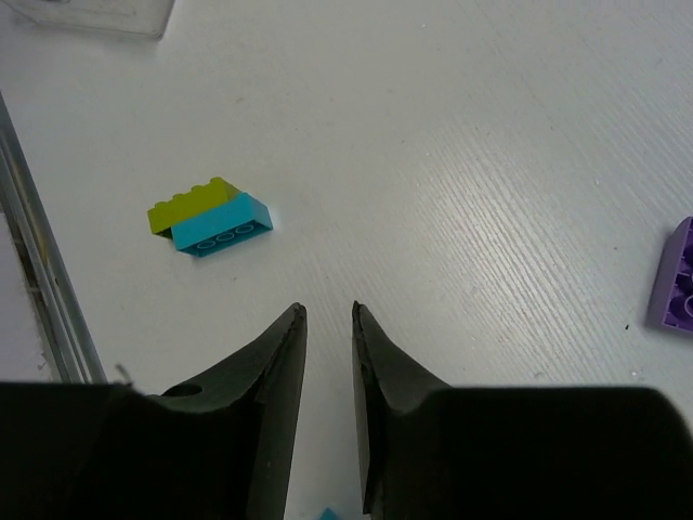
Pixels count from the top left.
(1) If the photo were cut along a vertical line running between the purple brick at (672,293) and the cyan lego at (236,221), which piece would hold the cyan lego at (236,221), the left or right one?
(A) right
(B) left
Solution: B
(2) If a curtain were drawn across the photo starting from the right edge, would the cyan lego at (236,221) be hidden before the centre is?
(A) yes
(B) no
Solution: B
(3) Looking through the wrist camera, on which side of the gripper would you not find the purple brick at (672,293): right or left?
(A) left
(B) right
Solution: A
